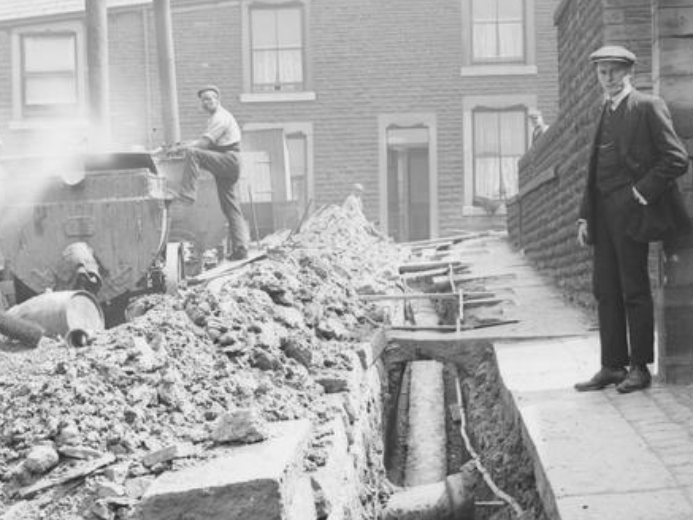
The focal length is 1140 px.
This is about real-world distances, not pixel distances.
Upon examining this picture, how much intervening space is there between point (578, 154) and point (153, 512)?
656 cm

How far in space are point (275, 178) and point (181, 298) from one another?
9.49 meters

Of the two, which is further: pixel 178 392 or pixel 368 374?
pixel 368 374

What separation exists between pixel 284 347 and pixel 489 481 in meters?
1.61

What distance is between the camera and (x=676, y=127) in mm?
6879

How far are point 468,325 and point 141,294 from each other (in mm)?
3378

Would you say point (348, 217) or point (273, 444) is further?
point (348, 217)

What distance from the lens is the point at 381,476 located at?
732cm

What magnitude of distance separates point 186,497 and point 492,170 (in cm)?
1846

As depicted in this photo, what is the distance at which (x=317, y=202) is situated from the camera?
21479 millimetres

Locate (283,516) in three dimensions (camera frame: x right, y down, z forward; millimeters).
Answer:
(-222, 896, 3951)

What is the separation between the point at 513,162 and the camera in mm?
21978

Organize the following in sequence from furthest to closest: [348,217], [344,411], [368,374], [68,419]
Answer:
[348,217] > [368,374] > [344,411] > [68,419]

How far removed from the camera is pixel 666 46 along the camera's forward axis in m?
6.88

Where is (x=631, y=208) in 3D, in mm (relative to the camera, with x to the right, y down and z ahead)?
(1629, -294, 6605)

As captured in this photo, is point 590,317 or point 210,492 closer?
point 210,492

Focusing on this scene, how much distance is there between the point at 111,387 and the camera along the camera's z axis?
5459 mm

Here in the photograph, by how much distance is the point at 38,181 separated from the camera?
1142 centimetres

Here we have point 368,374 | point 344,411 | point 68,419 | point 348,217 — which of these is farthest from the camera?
point 348,217

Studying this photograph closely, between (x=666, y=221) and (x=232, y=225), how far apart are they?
283 inches

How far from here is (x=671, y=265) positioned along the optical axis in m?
6.97

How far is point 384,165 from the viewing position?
71.5ft

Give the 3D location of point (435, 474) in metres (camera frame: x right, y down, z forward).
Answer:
(0.59, 1.43, 7.58)
